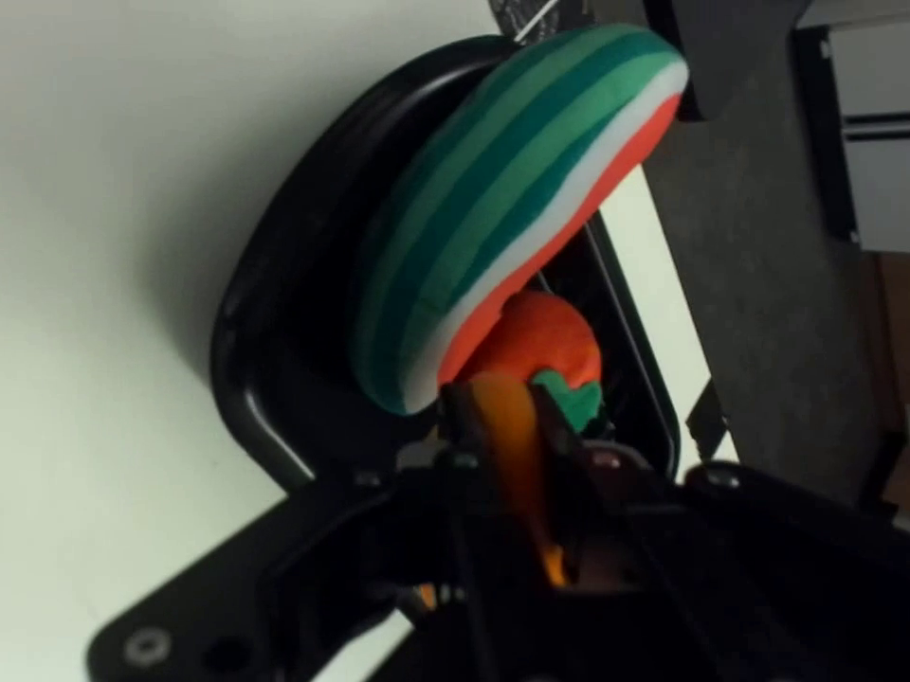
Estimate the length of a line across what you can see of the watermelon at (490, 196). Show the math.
Physical size ≈ 4.5 cm
Endpoints: (426, 141), (555, 252)
Size in the image = √((555 − 426)² + (252 − 141)²) = 170 px
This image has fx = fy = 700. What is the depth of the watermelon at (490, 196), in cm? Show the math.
Distance from the camera = focal length × physical size / size in the image = 700 × 4.5 / 170 = 18.5 cm
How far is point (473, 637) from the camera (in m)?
0.078
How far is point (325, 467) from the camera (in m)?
0.202
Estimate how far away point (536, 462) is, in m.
0.143
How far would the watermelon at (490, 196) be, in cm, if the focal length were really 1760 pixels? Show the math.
Distance from the camera = focal length × physical size / size in the image = 1760 × 4.5 / 170 = 46.6 cm
